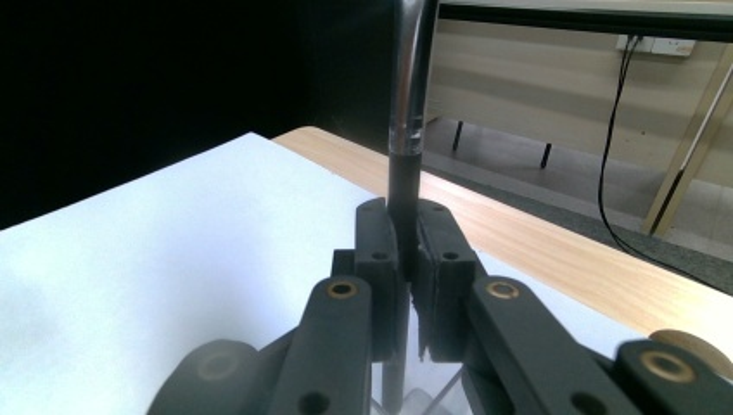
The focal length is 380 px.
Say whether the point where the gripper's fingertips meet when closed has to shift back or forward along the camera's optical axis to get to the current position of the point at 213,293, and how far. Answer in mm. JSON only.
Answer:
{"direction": "forward", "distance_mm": 194}

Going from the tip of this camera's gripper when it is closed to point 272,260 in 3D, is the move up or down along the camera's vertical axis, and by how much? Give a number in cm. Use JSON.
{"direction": "down", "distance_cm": 4.2}

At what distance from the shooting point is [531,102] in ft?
4.34

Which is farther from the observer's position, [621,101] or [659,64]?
[621,101]

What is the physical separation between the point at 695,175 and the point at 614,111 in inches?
12.05

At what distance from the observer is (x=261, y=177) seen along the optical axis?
1.479 feet

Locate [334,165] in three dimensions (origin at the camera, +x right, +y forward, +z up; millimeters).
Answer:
(-42, 506, 55)

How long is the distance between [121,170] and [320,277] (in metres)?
0.62

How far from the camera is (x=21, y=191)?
63.2 cm

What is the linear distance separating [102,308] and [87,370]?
5.7cm

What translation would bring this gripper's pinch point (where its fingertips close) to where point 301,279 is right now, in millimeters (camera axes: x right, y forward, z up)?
(-62, 200, -54)

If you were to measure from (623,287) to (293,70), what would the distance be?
0.87 metres

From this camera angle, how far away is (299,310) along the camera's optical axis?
286 mm

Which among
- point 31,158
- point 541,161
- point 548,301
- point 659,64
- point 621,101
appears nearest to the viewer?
point 548,301

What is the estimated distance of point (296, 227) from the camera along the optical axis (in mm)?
368

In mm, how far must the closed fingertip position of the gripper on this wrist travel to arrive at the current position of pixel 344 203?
286

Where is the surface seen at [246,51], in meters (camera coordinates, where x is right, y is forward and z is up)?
(-0.269, 0.840, 0.348)

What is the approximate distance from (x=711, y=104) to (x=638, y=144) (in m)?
0.20

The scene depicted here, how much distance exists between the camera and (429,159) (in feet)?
6.04

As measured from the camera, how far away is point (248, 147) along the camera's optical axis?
52.0 centimetres

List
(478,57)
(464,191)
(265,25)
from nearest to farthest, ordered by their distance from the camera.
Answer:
(464,191)
(265,25)
(478,57)

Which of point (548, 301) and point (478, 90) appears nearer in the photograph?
point (548, 301)

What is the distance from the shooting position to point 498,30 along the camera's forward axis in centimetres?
127.4

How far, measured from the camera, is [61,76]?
24.14 inches

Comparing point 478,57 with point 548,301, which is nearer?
point 548,301

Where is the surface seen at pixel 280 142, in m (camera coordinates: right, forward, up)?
(-0.131, 0.579, 0.097)

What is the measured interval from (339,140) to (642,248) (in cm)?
119.9
